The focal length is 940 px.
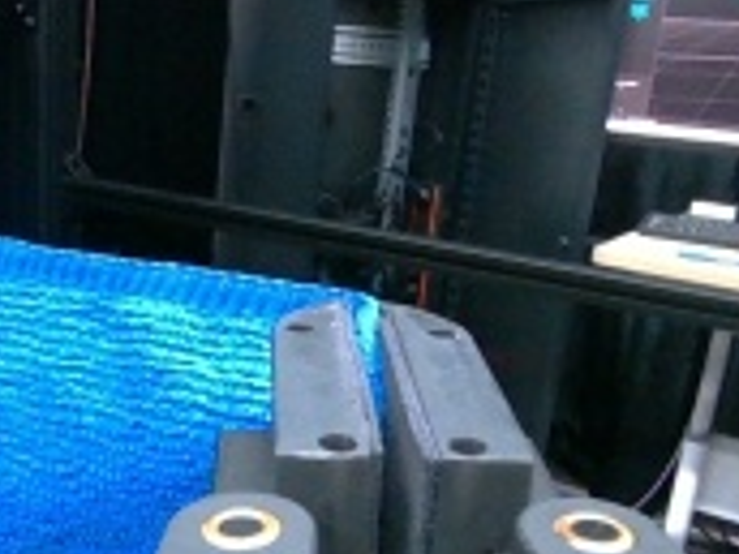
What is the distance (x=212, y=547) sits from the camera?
0.068 meters

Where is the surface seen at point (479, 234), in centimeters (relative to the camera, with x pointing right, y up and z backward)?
(22.7, 8.8, -203.6)

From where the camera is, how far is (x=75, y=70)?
1.474 metres

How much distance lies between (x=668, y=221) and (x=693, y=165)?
1.750 feet

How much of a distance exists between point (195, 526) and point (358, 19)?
200.7 centimetres

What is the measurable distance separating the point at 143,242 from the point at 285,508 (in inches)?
62.44

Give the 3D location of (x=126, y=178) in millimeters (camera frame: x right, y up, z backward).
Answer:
(-422, 170, -1600)

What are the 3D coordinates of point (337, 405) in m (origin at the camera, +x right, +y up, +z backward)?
(-0.003, -0.012, -0.088)

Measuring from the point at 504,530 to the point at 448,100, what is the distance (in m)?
2.067

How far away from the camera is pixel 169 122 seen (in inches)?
63.85

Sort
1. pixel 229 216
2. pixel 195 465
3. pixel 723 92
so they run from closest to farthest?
pixel 195 465 < pixel 229 216 < pixel 723 92

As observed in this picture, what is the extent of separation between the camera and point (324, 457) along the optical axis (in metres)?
0.079

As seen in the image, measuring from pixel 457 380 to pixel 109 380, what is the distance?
6.2cm

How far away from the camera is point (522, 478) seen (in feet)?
0.260

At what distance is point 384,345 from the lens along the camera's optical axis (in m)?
0.105

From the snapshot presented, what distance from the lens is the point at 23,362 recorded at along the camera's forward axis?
145 mm

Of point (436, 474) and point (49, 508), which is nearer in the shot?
point (436, 474)

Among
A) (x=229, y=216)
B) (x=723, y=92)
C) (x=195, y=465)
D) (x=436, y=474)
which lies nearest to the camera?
(x=436, y=474)

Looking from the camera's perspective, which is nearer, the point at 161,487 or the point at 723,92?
the point at 161,487

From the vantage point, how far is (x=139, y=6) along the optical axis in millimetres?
1524

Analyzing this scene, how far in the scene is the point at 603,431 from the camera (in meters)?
2.076

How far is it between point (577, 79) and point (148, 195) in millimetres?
745
